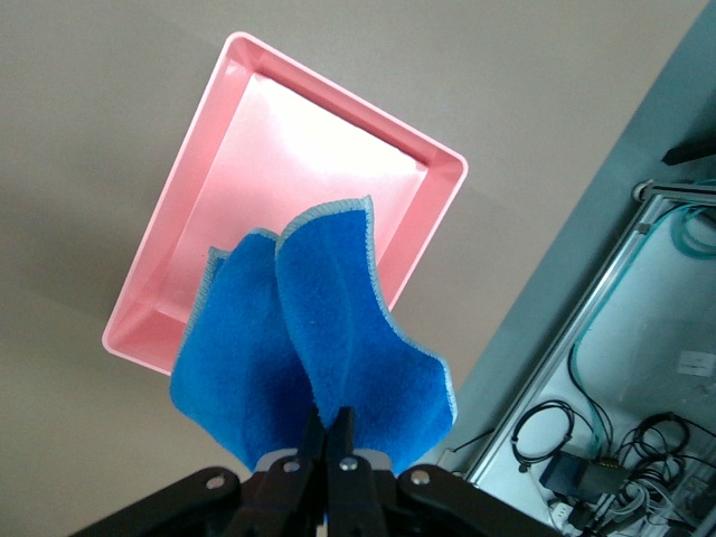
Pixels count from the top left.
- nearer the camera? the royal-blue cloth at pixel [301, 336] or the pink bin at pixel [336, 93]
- the royal-blue cloth
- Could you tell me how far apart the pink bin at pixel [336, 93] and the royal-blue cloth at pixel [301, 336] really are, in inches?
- about 12.0 in
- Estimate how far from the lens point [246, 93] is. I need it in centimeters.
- about 46.0 cm
